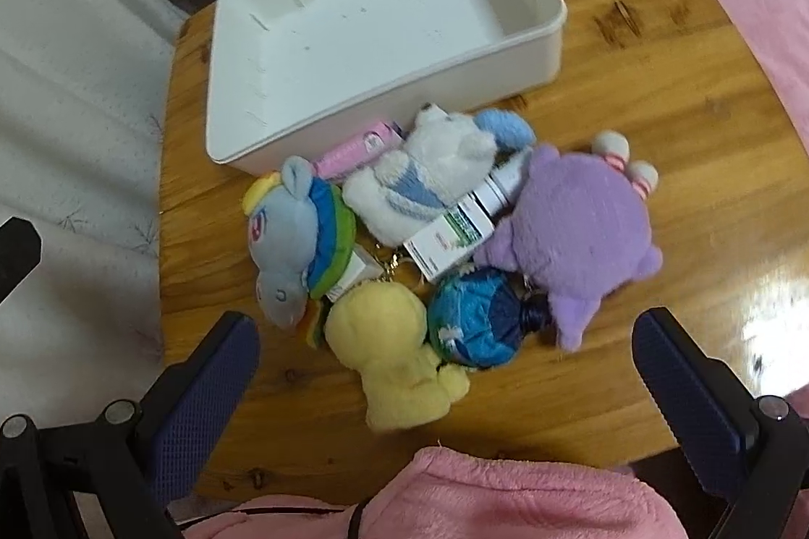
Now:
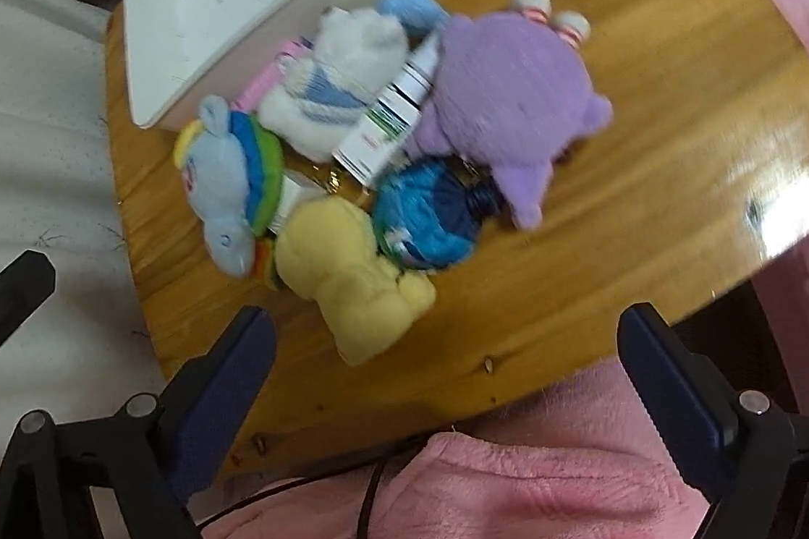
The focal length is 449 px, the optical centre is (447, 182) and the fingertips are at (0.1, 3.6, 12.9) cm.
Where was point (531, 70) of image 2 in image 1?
[606, 219]
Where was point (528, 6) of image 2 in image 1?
[611, 152]
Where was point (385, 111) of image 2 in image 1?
[461, 216]
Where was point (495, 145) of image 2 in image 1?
[560, 277]
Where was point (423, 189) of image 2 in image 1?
[483, 297]
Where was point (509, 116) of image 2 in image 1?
[578, 255]
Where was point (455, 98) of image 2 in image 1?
[534, 227]
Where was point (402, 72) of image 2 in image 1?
[483, 183]
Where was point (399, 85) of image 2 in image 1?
[477, 194]
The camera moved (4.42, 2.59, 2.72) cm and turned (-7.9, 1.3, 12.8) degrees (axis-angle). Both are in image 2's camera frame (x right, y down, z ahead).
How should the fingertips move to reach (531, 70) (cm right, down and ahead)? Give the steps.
Match in image 1: (606, 219)
Lens distortion: too large to triangulate
Depth by eye ~ 23.5 cm
Right of the camera ~ 4.6 cm
Down from the camera ~ -6.1 cm
From the fingertips = (right, down, depth) - fingertips = (4.6, -6.1, 23.5) - (0.1, 3.6, 12.9) = (4.5, -9.7, 10.6) cm
If I closed now, would that point be between the fingertips? no
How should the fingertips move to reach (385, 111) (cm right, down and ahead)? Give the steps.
Match in image 1: (461, 216)
Lens distortion: small
Without the rotation = (461, 216) rotated by (7.9, -1.3, -12.8) degrees = (451, 152)
Disparity in x = 451 - 385 = 66 px
Pixels from centre = 451 - 447 = 4 px
Depth = (focal length * move right - pixels from centre * move ahead) / disparity = (449 * 4.42 - 4 * 2.72) / 66 = (1984.58 - 10.88) / 66 = 1973.7 / 66 = 29.9 cm
Right of the camera = (x - centre x) * depth / focal length = (385 - 447) * 29.9 / 449 = -4.1 cm
Down from the camera = (y - centre y) * depth / focal length = (111 - 182) * 29.9 / 449 = -4.7 cm
From the fingertips = (right, down, depth) - fingertips = (-4.1, -4.7, 29.9) - (0.1, 3.6, 12.9) = (-4.2, -8.3, 17.0) cm
If I closed now, would that point be between the fingertips? no
